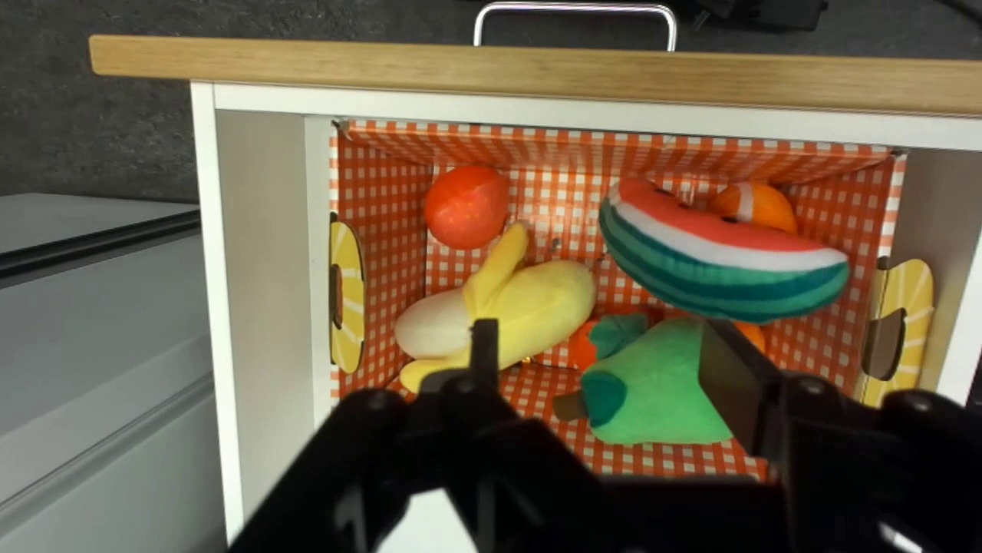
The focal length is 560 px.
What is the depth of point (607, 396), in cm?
28.9
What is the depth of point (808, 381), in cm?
12.3
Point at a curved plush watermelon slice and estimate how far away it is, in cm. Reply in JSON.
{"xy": [713, 257], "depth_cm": 26.4}
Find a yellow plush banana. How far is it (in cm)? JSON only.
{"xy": [544, 306], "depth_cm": 33.2}
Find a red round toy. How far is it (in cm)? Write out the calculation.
Pixel: (465, 206)
Opposite edges: (424, 207), (508, 207)
Apparent size = 508 - 424 = 84 px
Real size ≈ 5.0 cm
Depth = focal length * real size / apparent size = 560 * 5.0 / 84 = 33.3 cm
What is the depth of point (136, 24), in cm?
118.3
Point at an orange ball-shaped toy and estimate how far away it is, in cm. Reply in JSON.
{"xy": [775, 206], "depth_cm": 30.4}
